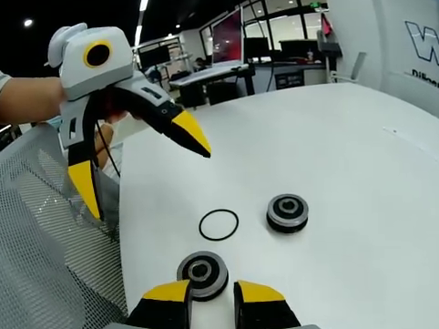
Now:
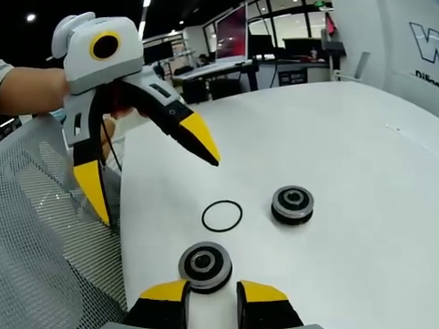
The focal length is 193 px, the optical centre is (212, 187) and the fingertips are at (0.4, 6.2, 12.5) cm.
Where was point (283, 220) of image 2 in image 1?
[278, 228]
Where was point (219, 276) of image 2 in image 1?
[215, 284]
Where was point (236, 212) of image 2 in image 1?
[232, 221]
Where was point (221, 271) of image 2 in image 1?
[218, 279]
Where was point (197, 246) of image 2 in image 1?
[194, 255]
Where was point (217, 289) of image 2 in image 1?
[214, 297]
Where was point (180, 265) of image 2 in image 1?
[178, 274]
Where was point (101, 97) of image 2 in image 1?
[94, 101]
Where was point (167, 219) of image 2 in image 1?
[164, 225]
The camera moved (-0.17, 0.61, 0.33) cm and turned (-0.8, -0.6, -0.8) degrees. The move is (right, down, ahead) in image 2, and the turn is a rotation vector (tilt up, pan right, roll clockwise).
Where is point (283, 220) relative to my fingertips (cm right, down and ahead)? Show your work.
Match in image 1: (278, 228)
Lens distortion: small
Without the rotation = (278, 228) rotated by (0.8, 0.6, 0.8) degrees = (280, 226)
Parallax in y = 226 − 220 = 6 px, too small to triangulate
Estimated depth ≈ 17.1 cm
Right of the camera ≈ 6.7 cm
Down from the camera ≈ 3.1 cm
From the fingertips = (right, down, depth) − fingertips = (6.7, 3.1, 17.1) − (0.4, 6.2, 12.5) = (6.3, -3.1, 4.6) cm
Would closing now pinch that exact spot? no
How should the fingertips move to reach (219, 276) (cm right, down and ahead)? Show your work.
Match in image 1: (215, 284)
Lens distortion: too large to triangulate
Estimated depth ≈ 13.2 cm
Right of the camera ≈ 0.5 cm
Down from the camera ≈ 6.6 cm
From the fingertips = (right, down, depth) − fingertips = (0.5, 6.6, 13.2) − (0.4, 6.2, 12.5) = (0.1, 0.4, 0.7) cm
Would closing now pinch that exact spot? maybe
